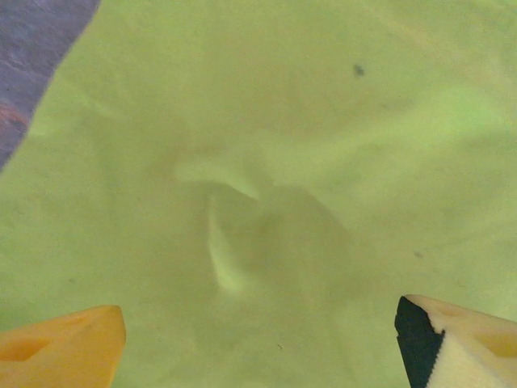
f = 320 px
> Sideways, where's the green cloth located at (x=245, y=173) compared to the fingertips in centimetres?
0.7 cm left.
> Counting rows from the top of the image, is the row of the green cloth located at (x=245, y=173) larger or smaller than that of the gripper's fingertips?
Smaller.
